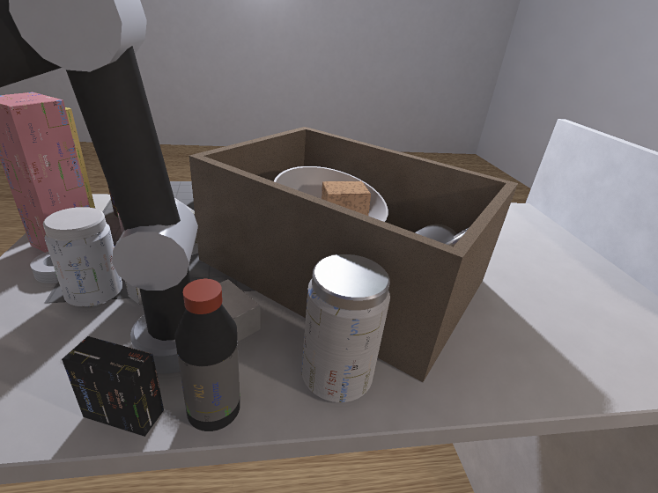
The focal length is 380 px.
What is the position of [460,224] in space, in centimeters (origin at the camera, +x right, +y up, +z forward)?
(20.6, 3.5, 59.9)

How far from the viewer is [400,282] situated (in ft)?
1.316

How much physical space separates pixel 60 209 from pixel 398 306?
0.501 metres

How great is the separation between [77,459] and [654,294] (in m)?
0.829

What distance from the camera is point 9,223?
7.452 feet

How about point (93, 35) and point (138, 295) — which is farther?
point (138, 295)

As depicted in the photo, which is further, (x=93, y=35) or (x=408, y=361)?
(x=408, y=361)

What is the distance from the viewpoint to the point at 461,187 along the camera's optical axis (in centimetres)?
57.6

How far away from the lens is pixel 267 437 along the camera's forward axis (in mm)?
366

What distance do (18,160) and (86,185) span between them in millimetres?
174

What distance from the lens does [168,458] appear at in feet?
1.150

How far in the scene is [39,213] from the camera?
0.540 metres

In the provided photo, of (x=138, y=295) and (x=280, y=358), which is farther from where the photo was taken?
(x=138, y=295)

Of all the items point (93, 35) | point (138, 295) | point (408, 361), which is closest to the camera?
point (93, 35)

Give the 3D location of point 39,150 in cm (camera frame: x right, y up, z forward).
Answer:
(-38.5, 12.8, 50.5)

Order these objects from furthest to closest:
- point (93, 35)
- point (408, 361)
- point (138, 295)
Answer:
point (138, 295) > point (408, 361) > point (93, 35)

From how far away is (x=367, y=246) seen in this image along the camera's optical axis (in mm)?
407

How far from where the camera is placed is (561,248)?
0.751 meters

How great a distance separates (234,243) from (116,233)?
0.256 metres

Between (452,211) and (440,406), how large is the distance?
30.1cm

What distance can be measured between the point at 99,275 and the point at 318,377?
11.95 inches

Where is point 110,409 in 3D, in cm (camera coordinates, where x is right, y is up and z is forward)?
(-19.7, -14.8, 34.7)

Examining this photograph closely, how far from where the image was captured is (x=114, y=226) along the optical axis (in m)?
0.669
